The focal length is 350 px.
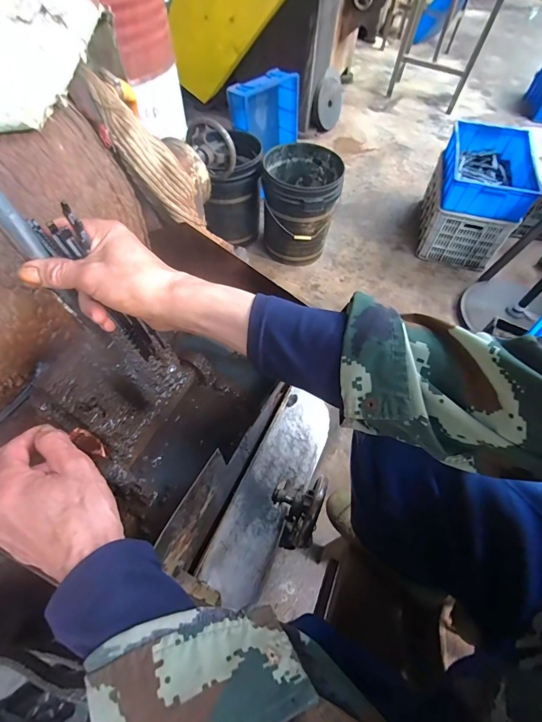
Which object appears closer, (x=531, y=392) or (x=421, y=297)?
(x=531, y=392)

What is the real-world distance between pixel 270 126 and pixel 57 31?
6.489 ft

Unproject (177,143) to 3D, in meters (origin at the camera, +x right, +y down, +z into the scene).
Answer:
(-0.167, -0.386, 0.626)

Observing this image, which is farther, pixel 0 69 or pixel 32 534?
pixel 0 69

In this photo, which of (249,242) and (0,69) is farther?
(249,242)

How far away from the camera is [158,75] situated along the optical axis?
147.5cm

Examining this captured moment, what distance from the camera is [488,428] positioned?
0.242m

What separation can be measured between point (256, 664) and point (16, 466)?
0.210 meters

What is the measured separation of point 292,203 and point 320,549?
1.347m

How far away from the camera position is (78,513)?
9.29 inches

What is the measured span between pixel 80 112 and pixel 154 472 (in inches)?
19.22

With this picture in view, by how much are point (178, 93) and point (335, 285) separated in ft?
3.766

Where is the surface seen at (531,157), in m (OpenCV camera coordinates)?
(1.302, -1.018, 1.784)

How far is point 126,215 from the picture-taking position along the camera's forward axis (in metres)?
0.498

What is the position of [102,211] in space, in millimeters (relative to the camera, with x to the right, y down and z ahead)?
(-220, -194, 454)

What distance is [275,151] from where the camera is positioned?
1.682 metres

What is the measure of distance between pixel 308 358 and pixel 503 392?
0.136 metres

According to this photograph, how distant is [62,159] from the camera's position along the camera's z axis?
40.3 cm

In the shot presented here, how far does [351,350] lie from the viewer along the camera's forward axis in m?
0.272

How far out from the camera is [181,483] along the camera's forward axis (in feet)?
1.712

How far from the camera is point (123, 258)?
0.279 m

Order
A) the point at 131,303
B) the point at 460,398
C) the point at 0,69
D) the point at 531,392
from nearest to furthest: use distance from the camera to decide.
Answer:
the point at 531,392
the point at 460,398
the point at 131,303
the point at 0,69

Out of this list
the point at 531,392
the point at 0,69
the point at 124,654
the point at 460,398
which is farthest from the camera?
the point at 0,69
